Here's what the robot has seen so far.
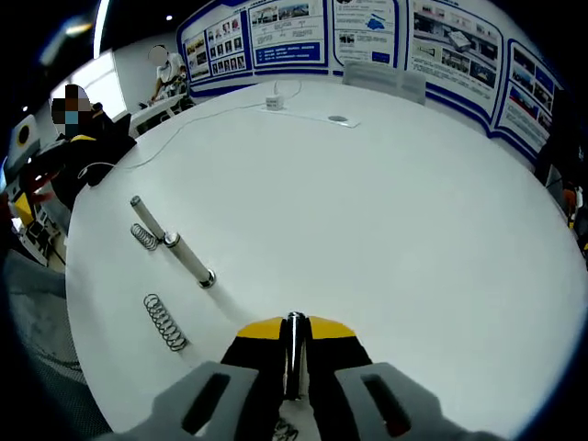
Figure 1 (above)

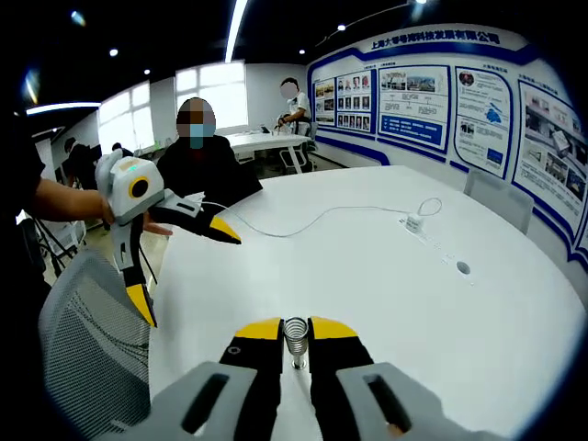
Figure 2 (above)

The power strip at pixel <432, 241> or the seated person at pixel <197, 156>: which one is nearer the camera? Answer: the power strip
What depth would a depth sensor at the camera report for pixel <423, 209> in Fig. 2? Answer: 525 millimeters
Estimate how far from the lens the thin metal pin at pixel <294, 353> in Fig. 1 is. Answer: 94 millimeters
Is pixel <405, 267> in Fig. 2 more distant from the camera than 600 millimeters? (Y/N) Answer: N
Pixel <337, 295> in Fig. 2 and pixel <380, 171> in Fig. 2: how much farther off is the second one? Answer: 587 millimeters
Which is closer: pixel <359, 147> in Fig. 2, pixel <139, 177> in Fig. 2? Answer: pixel <139, 177> in Fig. 2
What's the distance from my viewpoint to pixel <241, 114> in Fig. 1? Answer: 430 millimeters
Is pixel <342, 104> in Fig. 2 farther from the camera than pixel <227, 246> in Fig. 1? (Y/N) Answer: Y
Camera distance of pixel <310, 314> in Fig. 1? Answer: 124 millimeters
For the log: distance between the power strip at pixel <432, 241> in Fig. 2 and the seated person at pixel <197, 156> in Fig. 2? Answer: 883 millimeters
